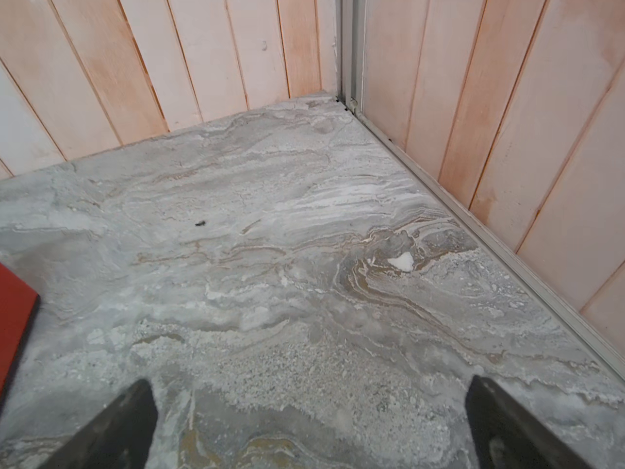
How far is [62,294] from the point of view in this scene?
11.87 inches

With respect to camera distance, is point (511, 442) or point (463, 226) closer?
point (511, 442)

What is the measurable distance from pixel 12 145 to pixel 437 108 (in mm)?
515

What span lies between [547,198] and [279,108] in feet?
1.186

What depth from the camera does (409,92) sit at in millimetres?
387

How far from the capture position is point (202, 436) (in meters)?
0.216

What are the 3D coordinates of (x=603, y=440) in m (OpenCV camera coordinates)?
(0.170, 0.111, 0.194)

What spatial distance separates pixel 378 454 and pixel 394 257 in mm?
143

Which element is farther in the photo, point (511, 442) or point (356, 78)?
point (356, 78)

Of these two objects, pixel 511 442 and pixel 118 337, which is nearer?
pixel 511 442

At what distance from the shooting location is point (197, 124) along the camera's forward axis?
1.509ft

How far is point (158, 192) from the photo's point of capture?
0.387 m

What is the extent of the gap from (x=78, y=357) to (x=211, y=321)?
0.330ft

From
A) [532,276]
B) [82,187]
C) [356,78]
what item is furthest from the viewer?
[356,78]

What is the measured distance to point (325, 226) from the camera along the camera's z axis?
32.5cm

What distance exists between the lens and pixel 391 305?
0.262m

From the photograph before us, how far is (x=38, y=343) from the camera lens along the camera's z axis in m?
0.269

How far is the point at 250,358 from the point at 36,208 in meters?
0.334

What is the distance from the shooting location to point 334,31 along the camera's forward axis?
0.446 metres

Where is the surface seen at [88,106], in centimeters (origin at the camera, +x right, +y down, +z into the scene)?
(-28.3, -15.2, 40.8)

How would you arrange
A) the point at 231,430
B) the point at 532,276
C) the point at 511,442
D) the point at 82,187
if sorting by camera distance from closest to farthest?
the point at 511,442 < the point at 231,430 < the point at 532,276 < the point at 82,187

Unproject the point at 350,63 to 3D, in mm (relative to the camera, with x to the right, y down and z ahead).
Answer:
(55, -234, 461)

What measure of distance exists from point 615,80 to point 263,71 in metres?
0.381
